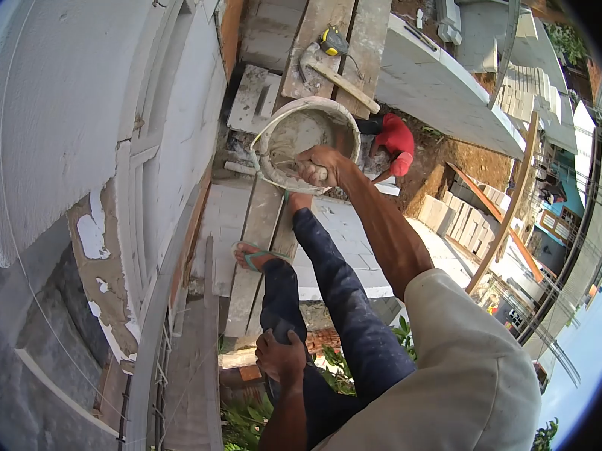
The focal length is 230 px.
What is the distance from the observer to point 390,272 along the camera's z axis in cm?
34.2

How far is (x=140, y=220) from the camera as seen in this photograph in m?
0.337

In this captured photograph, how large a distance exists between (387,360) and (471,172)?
3.833 m

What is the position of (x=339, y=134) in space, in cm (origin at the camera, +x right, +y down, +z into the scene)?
(12.7, -28.7, 69.1)

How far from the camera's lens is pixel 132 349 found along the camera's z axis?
1.117ft

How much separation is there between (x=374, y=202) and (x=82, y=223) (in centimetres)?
46.2

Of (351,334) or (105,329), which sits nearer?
(105,329)

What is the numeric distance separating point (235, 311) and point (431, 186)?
324.8 centimetres

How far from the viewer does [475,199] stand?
2.657 metres

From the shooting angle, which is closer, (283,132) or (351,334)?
(351,334)

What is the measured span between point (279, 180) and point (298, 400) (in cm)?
54.7

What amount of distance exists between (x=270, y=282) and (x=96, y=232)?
2.097 ft

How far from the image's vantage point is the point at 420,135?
271.5 cm

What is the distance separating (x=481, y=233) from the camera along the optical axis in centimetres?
242.5

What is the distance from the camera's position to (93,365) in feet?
3.076

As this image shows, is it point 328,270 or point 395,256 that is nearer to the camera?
point 395,256

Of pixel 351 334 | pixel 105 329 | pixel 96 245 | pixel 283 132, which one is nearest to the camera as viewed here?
pixel 96 245

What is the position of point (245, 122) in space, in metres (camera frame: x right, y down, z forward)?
(-0.435, -0.829, 1.702)

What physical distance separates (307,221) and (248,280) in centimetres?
41.1

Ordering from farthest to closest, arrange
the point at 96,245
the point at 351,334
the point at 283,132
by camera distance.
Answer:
the point at 283,132, the point at 351,334, the point at 96,245

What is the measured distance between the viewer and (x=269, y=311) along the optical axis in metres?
0.677

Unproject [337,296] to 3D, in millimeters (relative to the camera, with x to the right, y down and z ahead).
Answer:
(102, 192, 607)

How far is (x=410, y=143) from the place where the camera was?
209.1 cm
